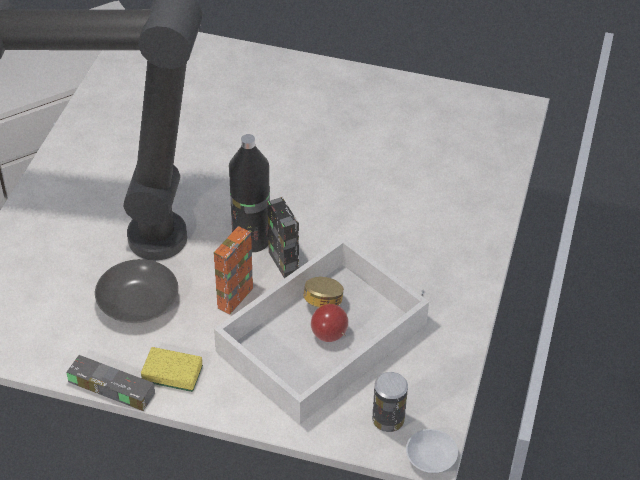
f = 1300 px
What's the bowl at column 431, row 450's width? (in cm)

10

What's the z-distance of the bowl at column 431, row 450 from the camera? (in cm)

259

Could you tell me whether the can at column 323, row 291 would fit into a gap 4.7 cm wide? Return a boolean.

False

